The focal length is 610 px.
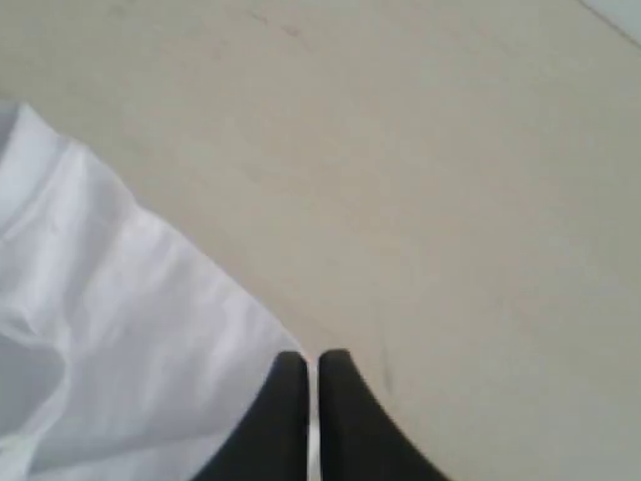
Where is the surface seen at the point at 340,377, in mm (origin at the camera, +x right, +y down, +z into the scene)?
(3, 23, 103)

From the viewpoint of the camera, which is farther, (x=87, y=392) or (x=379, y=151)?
(x=379, y=151)

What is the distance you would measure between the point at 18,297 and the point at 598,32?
289mm

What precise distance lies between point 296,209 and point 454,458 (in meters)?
0.13

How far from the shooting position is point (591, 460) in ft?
0.94

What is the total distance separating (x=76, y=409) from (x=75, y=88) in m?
0.12

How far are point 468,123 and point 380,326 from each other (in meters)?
0.10

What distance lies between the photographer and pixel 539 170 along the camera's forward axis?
0.29m

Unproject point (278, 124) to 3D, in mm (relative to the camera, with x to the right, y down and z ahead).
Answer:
(-17, -48, 254)

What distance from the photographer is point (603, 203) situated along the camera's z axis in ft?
0.99

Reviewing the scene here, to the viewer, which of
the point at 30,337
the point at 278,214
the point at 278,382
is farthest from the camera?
the point at 278,214

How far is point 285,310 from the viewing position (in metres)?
0.25

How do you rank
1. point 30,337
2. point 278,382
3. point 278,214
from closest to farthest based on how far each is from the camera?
point 278,382, point 30,337, point 278,214

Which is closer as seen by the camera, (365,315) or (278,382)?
(278,382)

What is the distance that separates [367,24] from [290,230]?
0.10 meters

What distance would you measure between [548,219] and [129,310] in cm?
19.4

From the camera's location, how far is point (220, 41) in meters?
0.25

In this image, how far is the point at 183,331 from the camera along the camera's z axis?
0.21 meters

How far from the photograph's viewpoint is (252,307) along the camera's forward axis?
0.710 feet

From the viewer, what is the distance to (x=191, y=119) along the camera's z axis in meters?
0.24

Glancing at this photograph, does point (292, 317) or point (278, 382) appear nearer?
point (278, 382)

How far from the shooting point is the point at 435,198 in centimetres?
27.3

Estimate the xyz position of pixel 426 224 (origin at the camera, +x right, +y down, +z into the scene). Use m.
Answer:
(0.047, -0.007, 0.271)
